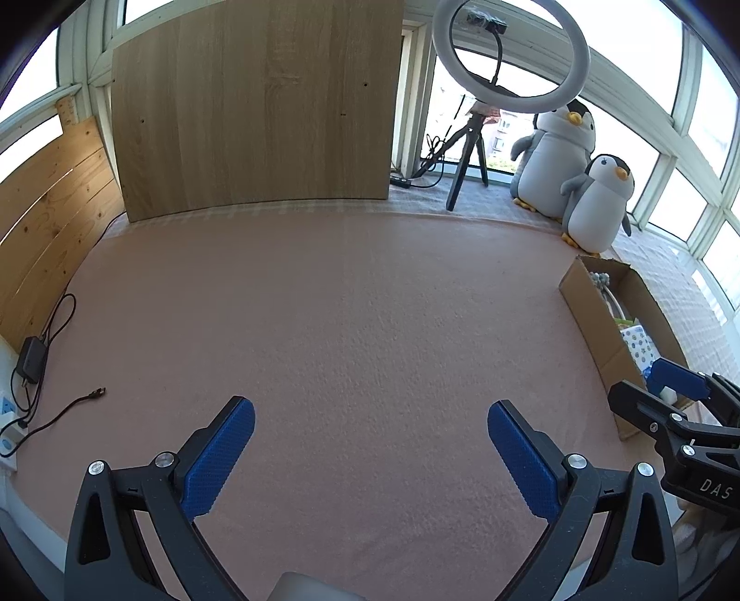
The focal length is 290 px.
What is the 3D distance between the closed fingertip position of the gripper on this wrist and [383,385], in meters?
0.134

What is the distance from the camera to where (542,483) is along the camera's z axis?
0.199ft

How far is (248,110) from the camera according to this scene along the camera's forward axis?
343 millimetres

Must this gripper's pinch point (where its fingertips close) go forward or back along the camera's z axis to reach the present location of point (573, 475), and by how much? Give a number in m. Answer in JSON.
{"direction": "back", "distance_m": 0.075}

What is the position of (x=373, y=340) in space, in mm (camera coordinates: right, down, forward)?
(2, 26, 292)

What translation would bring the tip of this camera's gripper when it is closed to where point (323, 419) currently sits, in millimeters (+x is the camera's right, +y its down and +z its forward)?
(-42, 56, 105)

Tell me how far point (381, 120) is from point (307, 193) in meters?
0.180

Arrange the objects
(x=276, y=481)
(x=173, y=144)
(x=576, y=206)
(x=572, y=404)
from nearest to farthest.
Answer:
(x=276, y=481) < (x=572, y=404) < (x=173, y=144) < (x=576, y=206)

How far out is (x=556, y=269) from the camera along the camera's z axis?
15.66 inches

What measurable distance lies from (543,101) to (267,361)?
1.779 ft

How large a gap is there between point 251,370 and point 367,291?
158mm

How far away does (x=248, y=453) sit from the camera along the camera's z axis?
0.208 metres

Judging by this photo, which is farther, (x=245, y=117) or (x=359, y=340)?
(x=245, y=117)

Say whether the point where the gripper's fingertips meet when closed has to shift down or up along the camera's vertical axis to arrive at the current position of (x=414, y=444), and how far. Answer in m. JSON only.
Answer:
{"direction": "down", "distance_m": 0.076}

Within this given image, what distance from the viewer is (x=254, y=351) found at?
0.272 meters

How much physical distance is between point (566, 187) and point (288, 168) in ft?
1.687

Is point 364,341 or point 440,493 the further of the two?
point 364,341

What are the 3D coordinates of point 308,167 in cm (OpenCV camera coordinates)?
(-10.8, -25.0, 42.7)

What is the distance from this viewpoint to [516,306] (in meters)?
0.338

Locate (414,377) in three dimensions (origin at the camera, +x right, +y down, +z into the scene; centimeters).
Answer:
(4.1, 6.0, 26.8)

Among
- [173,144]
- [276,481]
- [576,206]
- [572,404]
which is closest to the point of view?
[276,481]

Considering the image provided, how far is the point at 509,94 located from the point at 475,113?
7.8 centimetres

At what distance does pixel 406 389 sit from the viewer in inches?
10.19

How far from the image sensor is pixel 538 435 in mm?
78

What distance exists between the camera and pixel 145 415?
208 mm

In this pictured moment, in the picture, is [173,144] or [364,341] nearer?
[364,341]

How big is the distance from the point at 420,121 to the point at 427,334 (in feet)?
1.432
